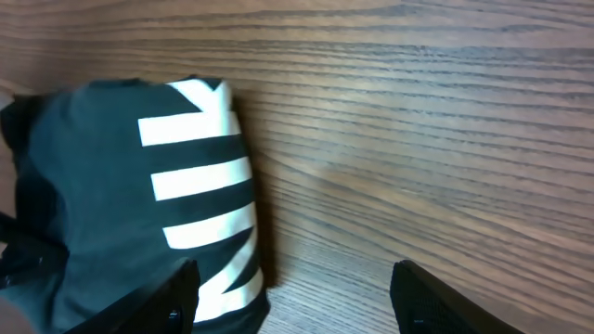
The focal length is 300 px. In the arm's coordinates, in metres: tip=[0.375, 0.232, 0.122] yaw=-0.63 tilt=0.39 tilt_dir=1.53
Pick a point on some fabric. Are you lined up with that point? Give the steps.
Fabric: at (135, 185)
Going straight down, the gripper lands at: (335, 195)
Offset right in the picture ≈ -0.125 m
Offset up in the picture ≈ 0.010 m
Picture right, in the arm's axes = (cos(yaw), sin(yaw)) = (cos(-0.63), sin(-0.63)) = (0.808, -0.589)
Picture up, in the arm's axes = (-sin(yaw), cos(yaw)) = (0.589, 0.808)
Move = offset right · picture right + offset up · picture up = -0.125 · (0.808, -0.589) + 0.010 · (0.589, 0.808) = (-0.095, 0.082) m
Goal = tip + move = (0.375, 0.232) + (-0.095, 0.082) = (0.280, 0.314) m
Length of the move = √((-0.095)² + 0.082²) = 0.125 m
Lined up (within 0.02 m)? 0.125 ≥ 0.02, so no
